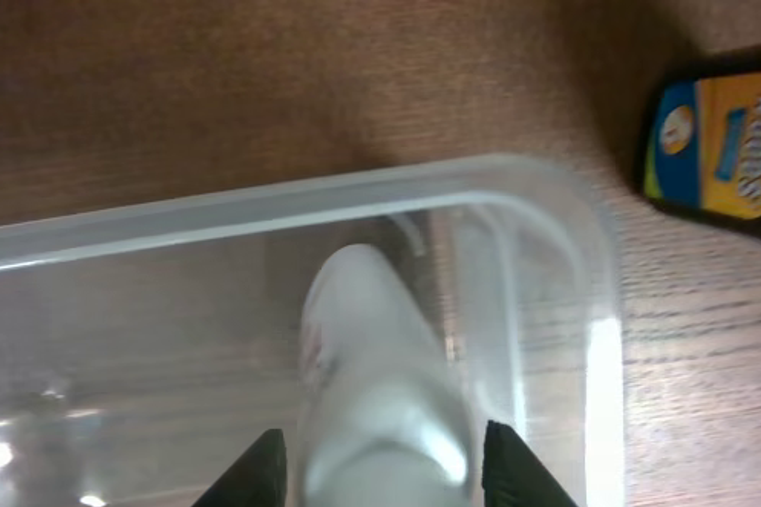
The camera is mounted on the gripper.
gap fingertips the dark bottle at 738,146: 12.1 cm
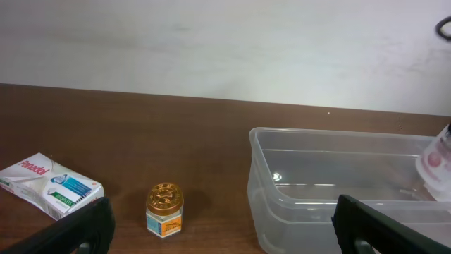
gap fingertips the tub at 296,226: 16.4 cm
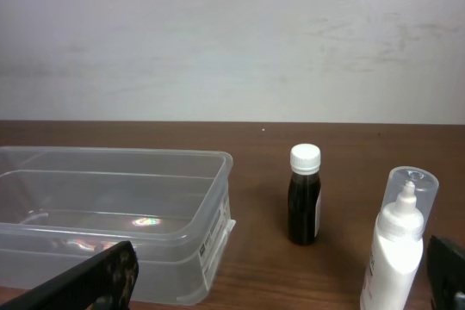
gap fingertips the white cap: 18.1 cm
